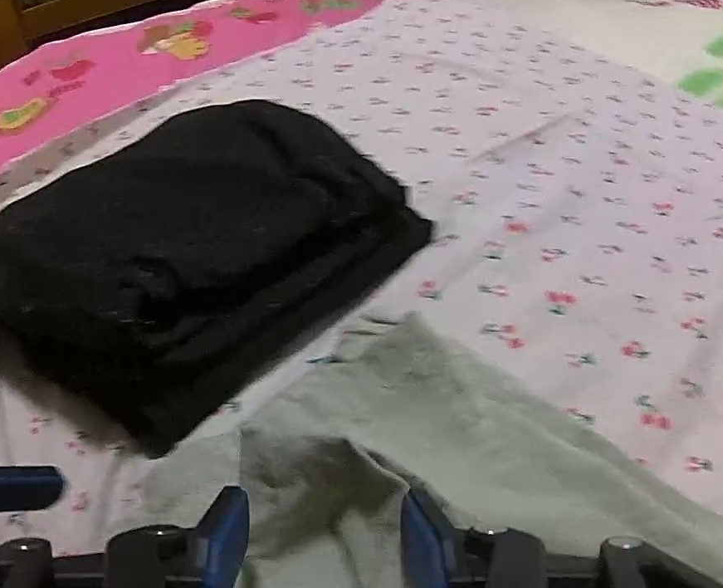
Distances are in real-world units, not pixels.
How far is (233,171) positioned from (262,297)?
8.0 cm

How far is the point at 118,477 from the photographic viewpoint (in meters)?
0.240

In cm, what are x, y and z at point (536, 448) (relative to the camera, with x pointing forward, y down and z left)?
(18.6, 4.8, -5.6)

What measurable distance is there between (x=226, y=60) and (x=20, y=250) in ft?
1.508

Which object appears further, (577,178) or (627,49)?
(627,49)

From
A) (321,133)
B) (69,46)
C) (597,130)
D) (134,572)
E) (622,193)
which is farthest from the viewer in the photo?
(69,46)

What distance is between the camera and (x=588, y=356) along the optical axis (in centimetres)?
27.3

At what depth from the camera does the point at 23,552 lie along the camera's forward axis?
7.5 cm

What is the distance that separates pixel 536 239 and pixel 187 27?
61.5cm

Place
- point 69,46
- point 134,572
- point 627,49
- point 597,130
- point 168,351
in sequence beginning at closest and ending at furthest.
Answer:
point 134,572
point 168,351
point 597,130
point 627,49
point 69,46

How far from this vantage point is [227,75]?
56.7 centimetres

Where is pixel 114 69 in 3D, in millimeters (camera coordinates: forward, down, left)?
(652, -271, 285)

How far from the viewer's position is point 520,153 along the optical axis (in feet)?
1.373

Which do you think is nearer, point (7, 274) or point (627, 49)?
point (7, 274)

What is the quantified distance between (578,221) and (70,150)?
15.57 inches

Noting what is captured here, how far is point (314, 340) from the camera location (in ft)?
0.946

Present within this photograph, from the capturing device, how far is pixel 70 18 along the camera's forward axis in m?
1.098

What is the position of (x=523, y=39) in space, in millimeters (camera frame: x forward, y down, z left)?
(599, -271, -172)

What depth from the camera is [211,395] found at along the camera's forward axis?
0.846ft

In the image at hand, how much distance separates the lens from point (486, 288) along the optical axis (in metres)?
0.307

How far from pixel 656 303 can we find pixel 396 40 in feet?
1.287

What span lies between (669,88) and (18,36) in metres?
1.173

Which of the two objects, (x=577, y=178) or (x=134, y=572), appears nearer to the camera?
(x=134, y=572)
